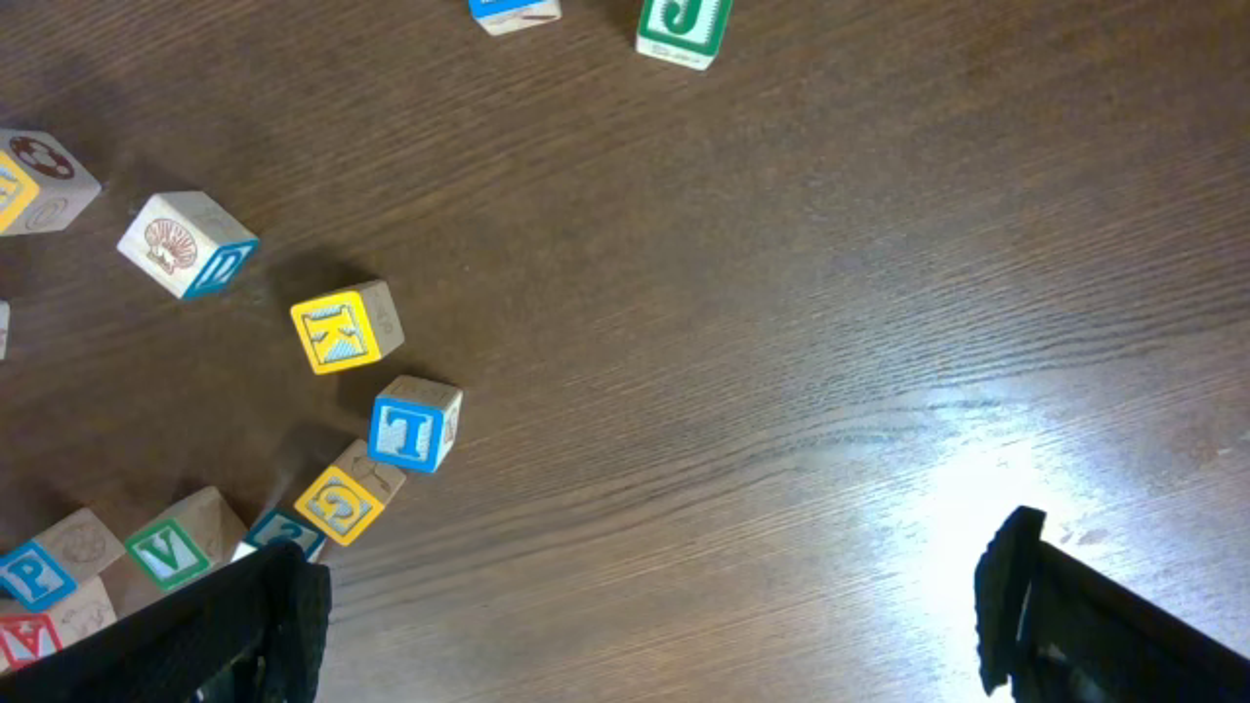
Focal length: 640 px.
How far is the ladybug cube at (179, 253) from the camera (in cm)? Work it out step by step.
Actual size ≈ 3.9 cm
Endpoints: (158, 280), (218, 205)
Size in pixels = √((218 - 158)² + (280 - 205)²) = 96 px
Depth = focal length · actual size / size in pixels = 640 · 3.9 / 96 = 26.0 cm
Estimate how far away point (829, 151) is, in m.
0.271
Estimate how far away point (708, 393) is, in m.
0.300
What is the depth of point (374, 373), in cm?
29.9
